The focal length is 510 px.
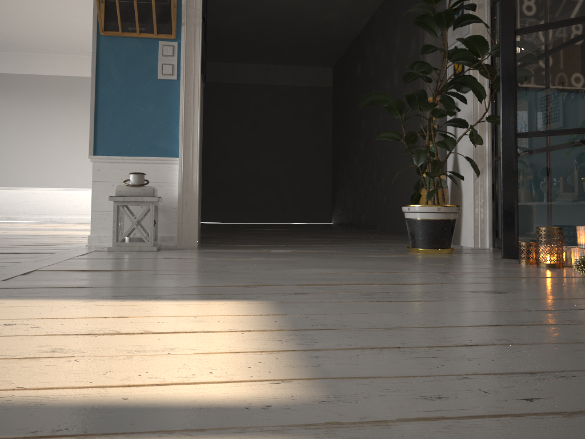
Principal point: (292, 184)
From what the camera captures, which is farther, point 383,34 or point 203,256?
point 383,34

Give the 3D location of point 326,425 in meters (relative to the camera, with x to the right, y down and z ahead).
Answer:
(0.04, 0.29, 0.60)

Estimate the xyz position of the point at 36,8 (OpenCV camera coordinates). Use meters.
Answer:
(-3.53, -2.44, 6.98)

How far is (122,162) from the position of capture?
334cm

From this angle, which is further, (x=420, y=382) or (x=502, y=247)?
(x=502, y=247)

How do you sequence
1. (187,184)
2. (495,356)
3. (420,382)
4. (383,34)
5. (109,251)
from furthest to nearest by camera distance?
(383,34) → (187,184) → (109,251) → (495,356) → (420,382)

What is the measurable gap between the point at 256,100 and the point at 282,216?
2.25 metres

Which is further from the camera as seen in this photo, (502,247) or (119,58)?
(119,58)

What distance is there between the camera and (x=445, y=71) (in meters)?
3.18

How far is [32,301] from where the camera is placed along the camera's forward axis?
1374 mm

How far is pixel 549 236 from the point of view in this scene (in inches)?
94.9

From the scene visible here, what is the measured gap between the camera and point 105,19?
3374 millimetres

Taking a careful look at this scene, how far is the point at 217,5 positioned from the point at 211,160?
3.27 meters

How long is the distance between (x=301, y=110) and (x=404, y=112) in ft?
21.5

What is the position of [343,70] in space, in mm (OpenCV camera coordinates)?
(887, -2005, 8866)

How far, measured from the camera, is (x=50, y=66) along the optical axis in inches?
358

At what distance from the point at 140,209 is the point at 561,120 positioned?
7.80 feet

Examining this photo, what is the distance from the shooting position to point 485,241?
11.9 feet

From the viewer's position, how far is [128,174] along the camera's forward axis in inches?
132

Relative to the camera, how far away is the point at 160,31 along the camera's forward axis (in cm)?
342

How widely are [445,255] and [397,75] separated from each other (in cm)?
352

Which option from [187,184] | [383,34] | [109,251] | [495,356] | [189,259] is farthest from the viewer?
[383,34]

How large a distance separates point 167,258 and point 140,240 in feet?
1.79
